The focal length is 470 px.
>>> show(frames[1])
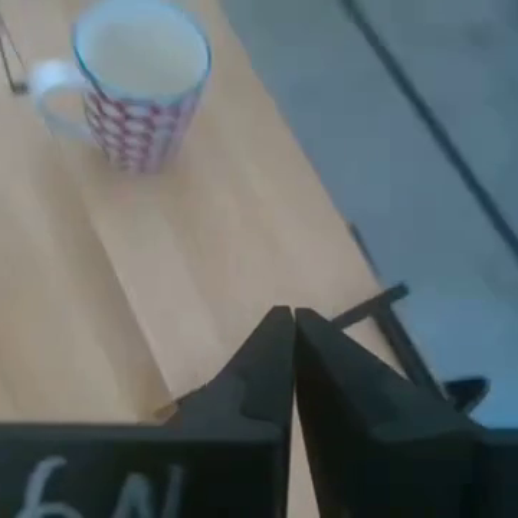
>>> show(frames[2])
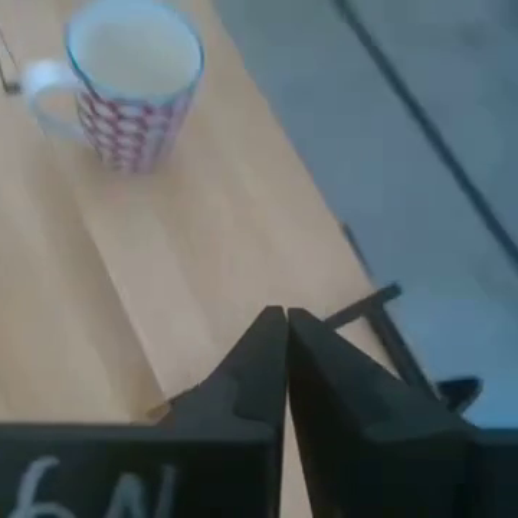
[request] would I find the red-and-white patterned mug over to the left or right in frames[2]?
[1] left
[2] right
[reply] 1
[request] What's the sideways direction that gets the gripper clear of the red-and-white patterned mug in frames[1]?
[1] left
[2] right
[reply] 2
